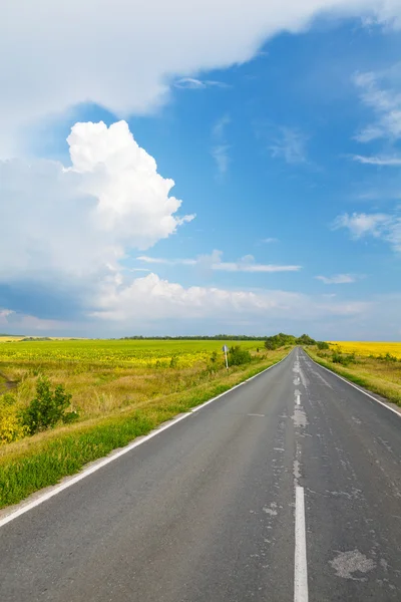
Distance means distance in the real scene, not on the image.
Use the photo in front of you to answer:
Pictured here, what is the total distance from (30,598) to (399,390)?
20.6 meters

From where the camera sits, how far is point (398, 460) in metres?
7.93

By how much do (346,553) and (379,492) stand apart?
234 cm

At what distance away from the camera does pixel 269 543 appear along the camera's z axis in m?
4.38

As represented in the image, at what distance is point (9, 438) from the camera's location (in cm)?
1110

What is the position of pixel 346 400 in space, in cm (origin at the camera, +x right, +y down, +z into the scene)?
(665, 455, 1633)

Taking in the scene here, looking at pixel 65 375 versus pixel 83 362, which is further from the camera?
pixel 83 362

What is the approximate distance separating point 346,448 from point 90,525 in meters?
6.40

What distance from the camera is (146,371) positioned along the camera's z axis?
124 ft

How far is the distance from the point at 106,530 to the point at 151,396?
16999mm

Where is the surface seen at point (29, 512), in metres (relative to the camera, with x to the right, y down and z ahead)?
(-2.38, 2.94, 4.99)

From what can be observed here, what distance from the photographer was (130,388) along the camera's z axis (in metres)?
27.3

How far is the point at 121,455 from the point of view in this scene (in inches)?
301

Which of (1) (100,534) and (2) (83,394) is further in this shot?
(2) (83,394)

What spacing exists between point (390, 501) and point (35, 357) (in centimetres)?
6318

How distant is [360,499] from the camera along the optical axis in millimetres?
5824

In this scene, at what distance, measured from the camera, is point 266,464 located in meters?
7.36

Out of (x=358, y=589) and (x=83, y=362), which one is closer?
(x=358, y=589)

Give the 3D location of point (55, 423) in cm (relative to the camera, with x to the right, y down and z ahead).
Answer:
(-526, 445, 1298)

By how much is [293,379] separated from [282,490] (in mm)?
19757

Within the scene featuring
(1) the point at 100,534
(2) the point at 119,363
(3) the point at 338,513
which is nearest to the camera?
(1) the point at 100,534

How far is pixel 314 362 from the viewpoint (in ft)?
159

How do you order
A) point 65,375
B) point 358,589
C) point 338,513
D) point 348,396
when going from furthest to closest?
point 65,375, point 348,396, point 338,513, point 358,589
